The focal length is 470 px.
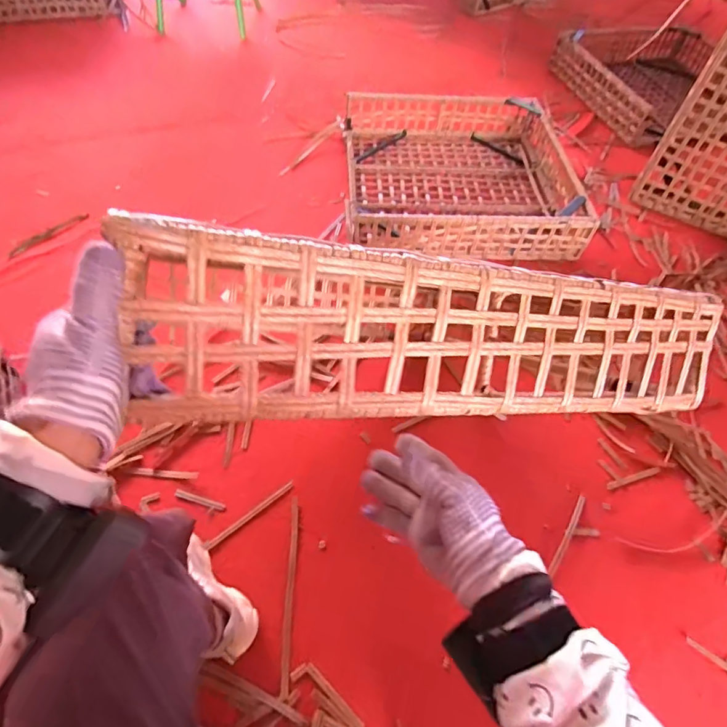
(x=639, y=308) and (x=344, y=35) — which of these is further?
(x=344, y=35)

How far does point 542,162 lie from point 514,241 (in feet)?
1.49

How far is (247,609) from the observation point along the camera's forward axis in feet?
2.45

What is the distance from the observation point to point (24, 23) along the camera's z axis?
196.4cm

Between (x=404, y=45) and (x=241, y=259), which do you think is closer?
(x=241, y=259)

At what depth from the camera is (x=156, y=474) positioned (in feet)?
2.95

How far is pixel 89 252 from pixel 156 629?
0.33 m

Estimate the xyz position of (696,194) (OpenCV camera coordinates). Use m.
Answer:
(0.990, -0.501, 1.389)

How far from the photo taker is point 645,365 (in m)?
0.51

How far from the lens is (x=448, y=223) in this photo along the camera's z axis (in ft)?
3.93

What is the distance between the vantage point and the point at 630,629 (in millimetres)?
779

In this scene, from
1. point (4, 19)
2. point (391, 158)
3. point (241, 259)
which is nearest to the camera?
point (241, 259)

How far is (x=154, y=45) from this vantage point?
6.307 feet

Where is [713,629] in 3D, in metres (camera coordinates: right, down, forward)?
(0.595, 0.454, 0.796)

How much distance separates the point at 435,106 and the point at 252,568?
153.3 centimetres

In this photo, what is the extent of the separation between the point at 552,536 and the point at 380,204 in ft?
3.34

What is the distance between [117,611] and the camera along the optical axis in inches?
14.71

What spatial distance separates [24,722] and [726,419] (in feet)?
4.23

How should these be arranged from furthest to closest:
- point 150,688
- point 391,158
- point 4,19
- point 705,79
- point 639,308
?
point 4,19, point 391,158, point 705,79, point 639,308, point 150,688

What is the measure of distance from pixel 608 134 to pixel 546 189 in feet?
1.54

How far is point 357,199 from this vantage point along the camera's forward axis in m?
1.41

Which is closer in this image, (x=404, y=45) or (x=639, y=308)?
(x=639, y=308)

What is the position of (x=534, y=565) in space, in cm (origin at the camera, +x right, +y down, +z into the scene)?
(11.7, 13.9, 32.0)
